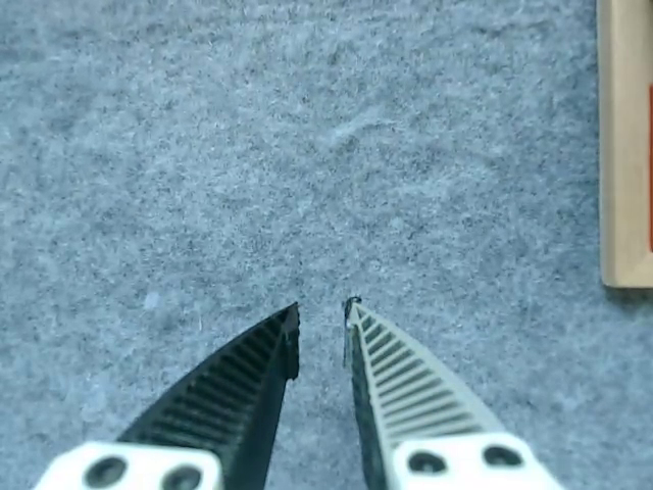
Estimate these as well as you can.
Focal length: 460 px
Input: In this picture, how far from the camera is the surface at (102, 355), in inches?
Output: 6.2 inches
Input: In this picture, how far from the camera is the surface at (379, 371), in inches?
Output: 4.0 inches
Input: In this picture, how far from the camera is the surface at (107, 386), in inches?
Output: 6.2 inches
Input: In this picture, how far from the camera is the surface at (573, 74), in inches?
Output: 5.5 inches
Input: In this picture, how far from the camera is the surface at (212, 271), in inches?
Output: 6.0 inches
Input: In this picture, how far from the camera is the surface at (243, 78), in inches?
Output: 5.9 inches
